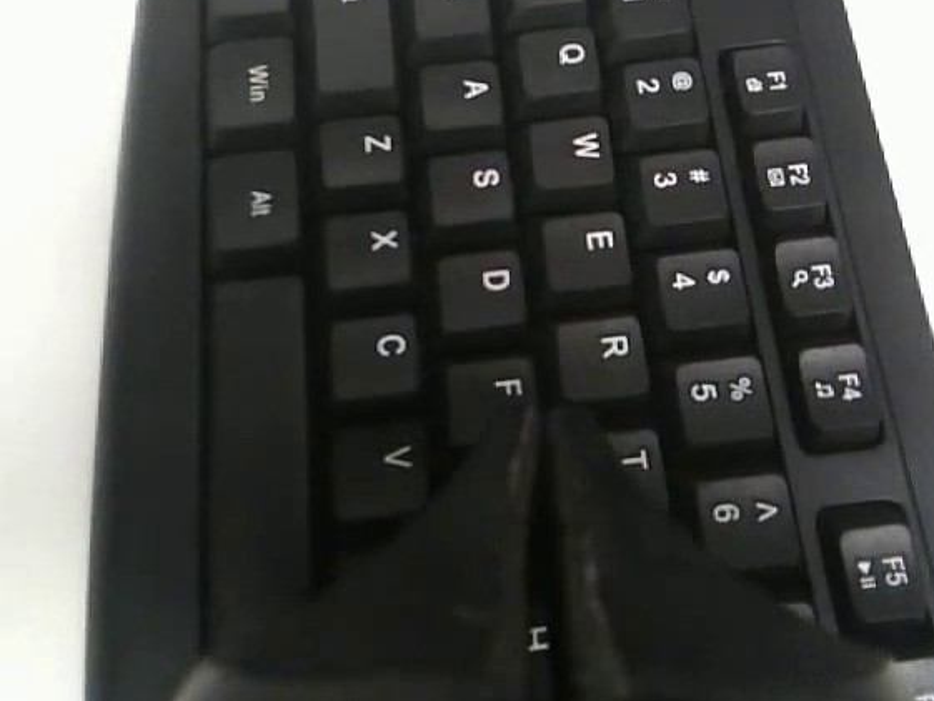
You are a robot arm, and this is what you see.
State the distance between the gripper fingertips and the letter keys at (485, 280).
about 4.0 cm
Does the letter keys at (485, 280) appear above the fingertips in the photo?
yes
